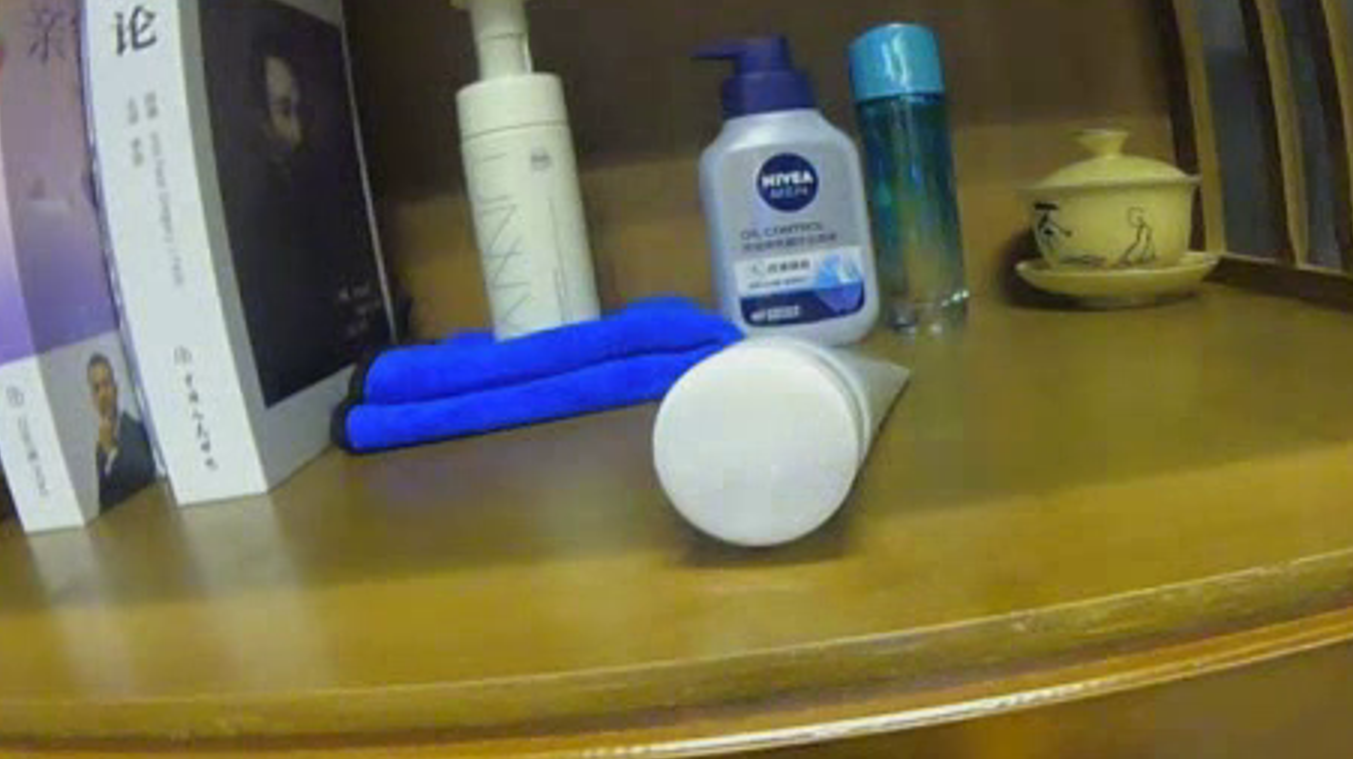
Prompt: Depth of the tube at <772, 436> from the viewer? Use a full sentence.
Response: The depth of the tube at <772, 436> is 16.7 centimetres.

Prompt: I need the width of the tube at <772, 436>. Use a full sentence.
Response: The width across the tube at <772, 436> works out to 3.7 centimetres.

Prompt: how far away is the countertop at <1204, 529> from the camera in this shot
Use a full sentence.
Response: The z-distance from the camera to the countertop at <1204, 529> is 15.9 centimetres.

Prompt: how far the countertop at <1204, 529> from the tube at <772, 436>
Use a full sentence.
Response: Measured in 3D, the distance from the countertop at <1204, 529> to the tube at <772, 436> is 7.8 centimetres.

